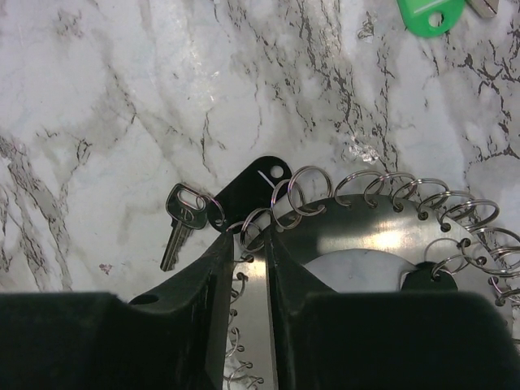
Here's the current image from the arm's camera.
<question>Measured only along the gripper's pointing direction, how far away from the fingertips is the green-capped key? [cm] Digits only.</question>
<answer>5.5</answer>
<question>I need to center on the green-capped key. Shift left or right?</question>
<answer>right</answer>
